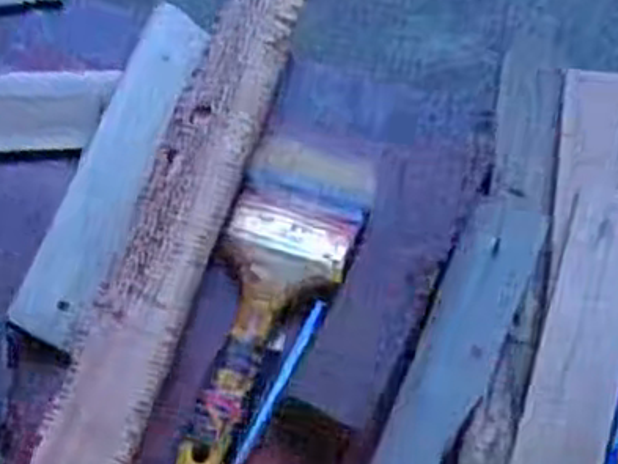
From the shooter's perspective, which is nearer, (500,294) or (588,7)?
(500,294)

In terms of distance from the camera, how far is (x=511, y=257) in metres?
0.562

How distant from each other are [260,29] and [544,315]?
0.221 meters

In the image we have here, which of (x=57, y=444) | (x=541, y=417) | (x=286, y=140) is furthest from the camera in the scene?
(x=286, y=140)

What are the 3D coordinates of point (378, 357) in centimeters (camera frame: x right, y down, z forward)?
(3.5, 6.5, 53.7)

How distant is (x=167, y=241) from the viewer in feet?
1.726

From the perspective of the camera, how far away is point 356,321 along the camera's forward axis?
0.542m

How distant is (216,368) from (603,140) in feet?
0.819

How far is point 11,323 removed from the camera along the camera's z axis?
1.697ft

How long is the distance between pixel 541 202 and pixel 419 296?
0.088 meters

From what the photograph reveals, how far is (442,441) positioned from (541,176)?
159mm

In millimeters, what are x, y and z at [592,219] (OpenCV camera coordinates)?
(149, -6, 573)

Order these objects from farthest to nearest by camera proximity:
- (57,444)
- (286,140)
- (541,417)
(286,140) > (541,417) > (57,444)

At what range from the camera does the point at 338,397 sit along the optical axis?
0.530 meters

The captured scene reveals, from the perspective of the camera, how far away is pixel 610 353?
0.540m

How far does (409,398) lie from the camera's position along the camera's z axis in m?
0.533

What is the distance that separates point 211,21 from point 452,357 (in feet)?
0.762

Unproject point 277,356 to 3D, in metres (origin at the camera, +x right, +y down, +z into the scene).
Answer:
(-0.017, 0.065, 0.536)

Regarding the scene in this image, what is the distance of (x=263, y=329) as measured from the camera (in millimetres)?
539

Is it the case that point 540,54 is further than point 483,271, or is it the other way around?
point 540,54

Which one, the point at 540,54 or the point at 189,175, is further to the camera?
the point at 540,54

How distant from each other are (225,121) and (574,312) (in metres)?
0.207

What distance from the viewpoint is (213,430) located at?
1.700 feet
